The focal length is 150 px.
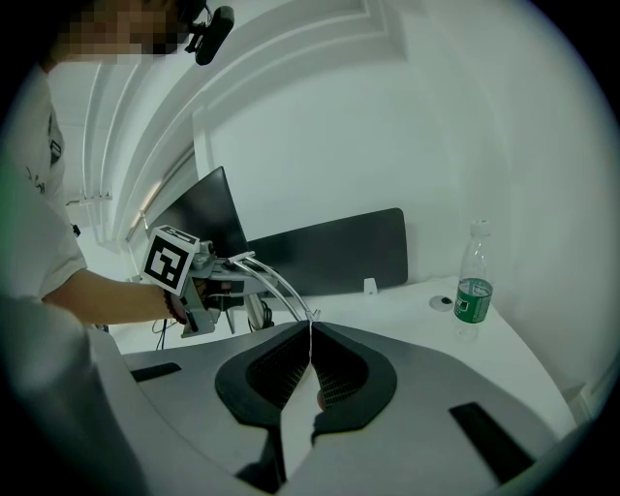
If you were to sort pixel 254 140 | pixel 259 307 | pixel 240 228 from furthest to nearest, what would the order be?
1. pixel 254 140
2. pixel 240 228
3. pixel 259 307

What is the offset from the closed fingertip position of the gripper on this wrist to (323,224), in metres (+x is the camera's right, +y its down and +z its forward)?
(0.043, -0.122, 0.323)

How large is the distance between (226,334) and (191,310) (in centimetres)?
31.7

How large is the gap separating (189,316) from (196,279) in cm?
5.9

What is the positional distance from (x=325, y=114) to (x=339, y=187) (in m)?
0.255

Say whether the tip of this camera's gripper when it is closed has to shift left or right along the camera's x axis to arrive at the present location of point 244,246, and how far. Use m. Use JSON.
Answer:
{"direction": "left", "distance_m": 0.162}

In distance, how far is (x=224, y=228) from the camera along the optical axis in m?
0.351

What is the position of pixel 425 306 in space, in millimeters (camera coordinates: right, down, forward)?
(304, 156, 315)

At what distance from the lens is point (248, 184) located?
0.516 m

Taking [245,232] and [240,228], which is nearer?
[240,228]

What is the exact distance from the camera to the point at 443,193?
13.77 inches

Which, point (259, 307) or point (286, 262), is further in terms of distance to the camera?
point (286, 262)

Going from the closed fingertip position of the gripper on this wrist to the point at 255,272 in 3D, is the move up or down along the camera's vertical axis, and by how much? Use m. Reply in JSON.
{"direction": "up", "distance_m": 0.020}

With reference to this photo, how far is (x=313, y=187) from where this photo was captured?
457 mm

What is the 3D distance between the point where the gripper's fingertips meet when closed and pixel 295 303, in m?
0.421

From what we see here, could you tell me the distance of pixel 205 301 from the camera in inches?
6.85

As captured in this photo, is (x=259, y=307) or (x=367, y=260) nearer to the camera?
(x=259, y=307)

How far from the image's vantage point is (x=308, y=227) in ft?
1.453

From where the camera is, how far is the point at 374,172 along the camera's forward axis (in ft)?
1.300

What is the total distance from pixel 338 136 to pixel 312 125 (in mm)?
98

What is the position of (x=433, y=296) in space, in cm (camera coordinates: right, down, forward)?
(35.0, 14.1, 33.5)

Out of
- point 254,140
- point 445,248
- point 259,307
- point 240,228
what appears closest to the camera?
point 259,307

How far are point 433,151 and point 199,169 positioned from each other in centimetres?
93.6

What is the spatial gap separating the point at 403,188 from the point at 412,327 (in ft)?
1.259

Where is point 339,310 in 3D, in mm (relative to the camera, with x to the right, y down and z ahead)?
(86, 188, 414)

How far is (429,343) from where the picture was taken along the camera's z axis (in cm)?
21.5

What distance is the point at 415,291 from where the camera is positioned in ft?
1.279
